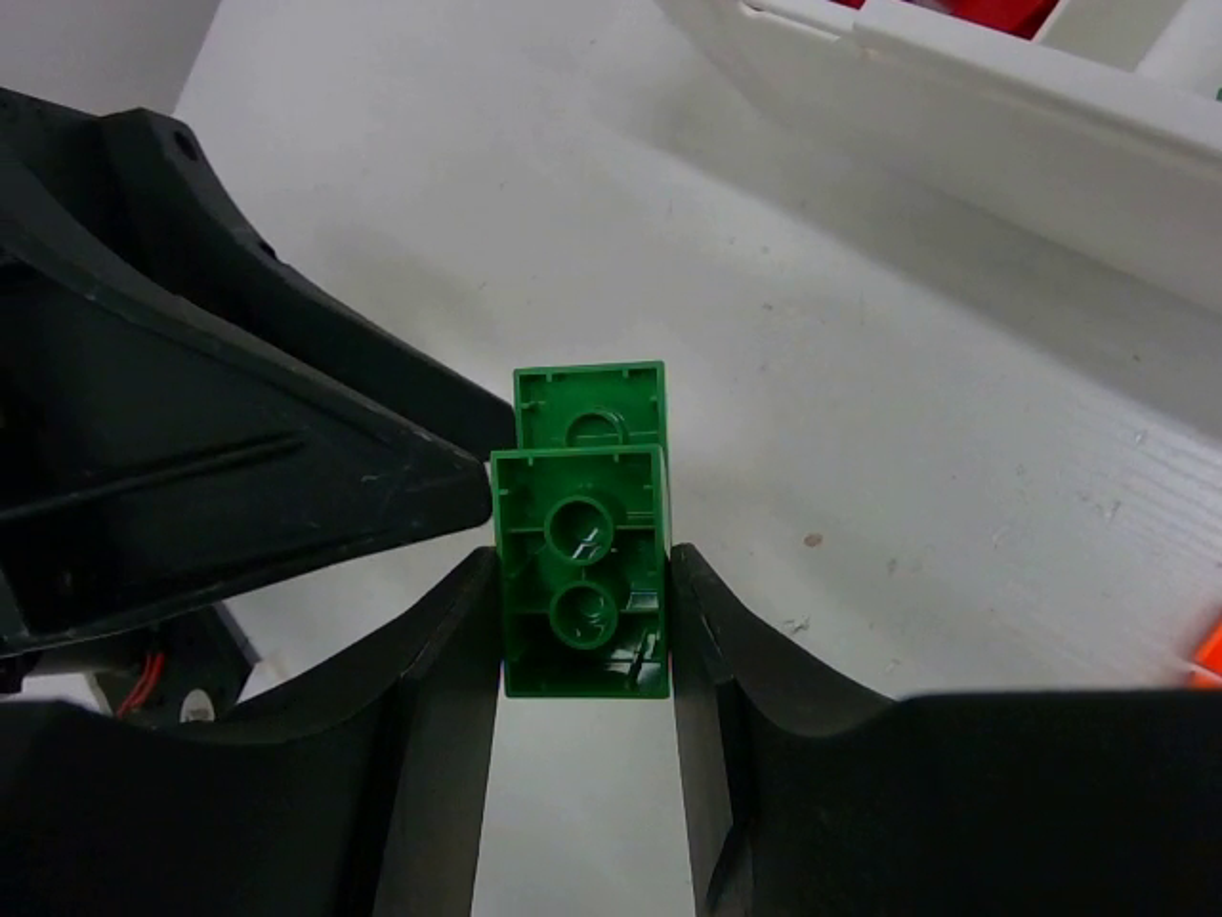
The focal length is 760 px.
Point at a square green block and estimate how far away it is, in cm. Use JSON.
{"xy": [583, 514], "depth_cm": 14.1}
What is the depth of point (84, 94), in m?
0.541
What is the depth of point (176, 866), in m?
0.043
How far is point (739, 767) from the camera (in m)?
0.065
